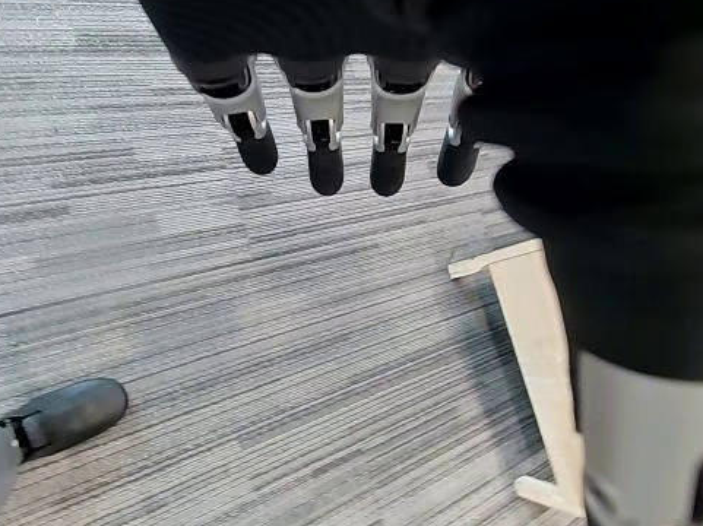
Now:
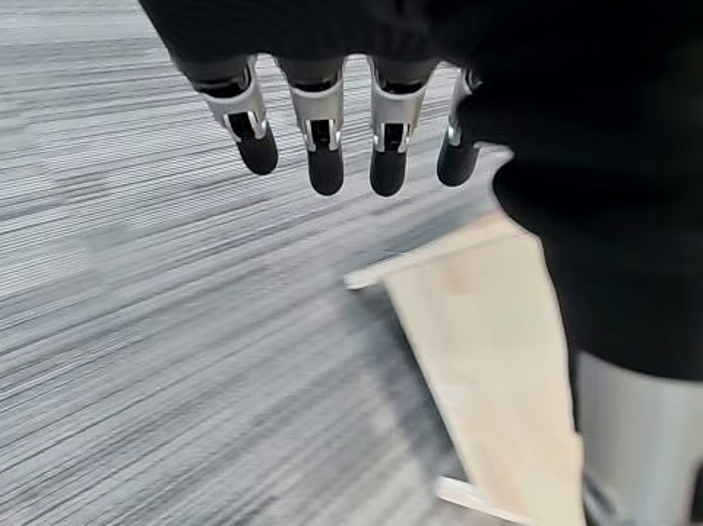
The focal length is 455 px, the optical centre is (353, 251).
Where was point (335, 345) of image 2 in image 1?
[429, 326]
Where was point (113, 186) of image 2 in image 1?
hidden
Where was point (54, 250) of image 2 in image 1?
[214, 203]
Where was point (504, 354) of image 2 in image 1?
hidden
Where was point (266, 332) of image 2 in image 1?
[370, 302]
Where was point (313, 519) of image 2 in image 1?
[394, 482]
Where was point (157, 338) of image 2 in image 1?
[281, 288]
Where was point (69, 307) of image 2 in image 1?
[219, 250]
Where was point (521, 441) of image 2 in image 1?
hidden
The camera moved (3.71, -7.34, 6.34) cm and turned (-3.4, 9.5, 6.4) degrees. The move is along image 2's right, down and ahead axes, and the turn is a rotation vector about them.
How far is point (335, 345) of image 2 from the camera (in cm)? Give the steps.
Same point in image 1: (429, 326)
Lens distortion: small
Without the rotation = (429, 326) rotated by (3.4, -9.5, -6.4) degrees = (359, 293)
Parallax in y = 293 - 345 = -52 px
Pixels from centre = 293 - 251 = 42 px
Depth = (focal length × move down - pixels from centre × move ahead) / parallax = (455 × (-7.34) - 42 × 6.34) / (-52) = (-3339.7 - 266.28) / (-52) = -3605.98 / (-52) = 69.3 cm
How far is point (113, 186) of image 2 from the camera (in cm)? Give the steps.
Same point in image 1: hidden, so can't triangulate
Depth ≈ 55.2 cm
